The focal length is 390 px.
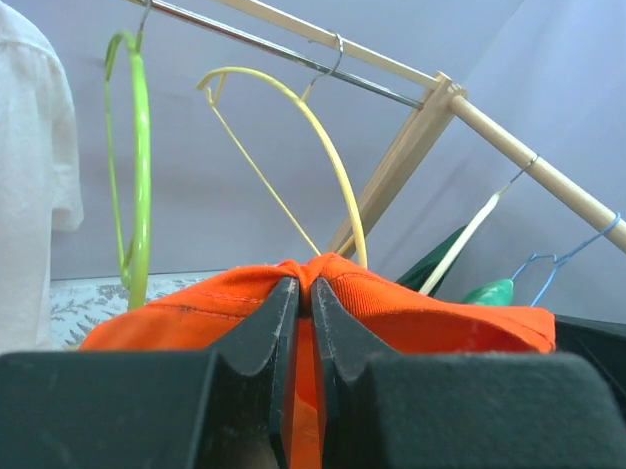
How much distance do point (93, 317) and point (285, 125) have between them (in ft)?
1.631

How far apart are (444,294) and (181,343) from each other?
83.2 centimetres

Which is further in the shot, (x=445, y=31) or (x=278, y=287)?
(x=445, y=31)

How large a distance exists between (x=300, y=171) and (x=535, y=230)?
0.476m

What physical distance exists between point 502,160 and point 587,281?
0.922 ft

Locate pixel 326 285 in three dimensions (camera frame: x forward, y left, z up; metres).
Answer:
(0.131, -0.005, -0.017)

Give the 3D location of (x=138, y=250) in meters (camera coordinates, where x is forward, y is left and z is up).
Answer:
(0.267, 0.120, -0.011)

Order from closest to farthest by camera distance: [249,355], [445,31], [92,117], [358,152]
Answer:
[249,355] → [92,117] → [445,31] → [358,152]

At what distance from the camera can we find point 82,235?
69.5cm

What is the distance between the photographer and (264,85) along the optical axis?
668 millimetres

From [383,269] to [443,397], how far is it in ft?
3.364

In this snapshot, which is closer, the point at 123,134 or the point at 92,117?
the point at 92,117

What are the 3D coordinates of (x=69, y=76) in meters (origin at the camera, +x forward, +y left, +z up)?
(0.511, 0.322, 0.209)

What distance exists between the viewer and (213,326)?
141mm

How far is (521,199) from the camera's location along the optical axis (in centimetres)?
75.1

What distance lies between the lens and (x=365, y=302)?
0.144 metres

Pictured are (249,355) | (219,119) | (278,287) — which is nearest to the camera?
(249,355)

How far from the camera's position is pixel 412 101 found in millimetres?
633

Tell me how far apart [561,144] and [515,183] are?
105 millimetres

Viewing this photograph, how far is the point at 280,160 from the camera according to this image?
800 mm

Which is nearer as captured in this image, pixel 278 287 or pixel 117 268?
pixel 278 287

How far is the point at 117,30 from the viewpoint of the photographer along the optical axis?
1.659 ft

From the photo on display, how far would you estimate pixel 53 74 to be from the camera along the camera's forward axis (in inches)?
17.96
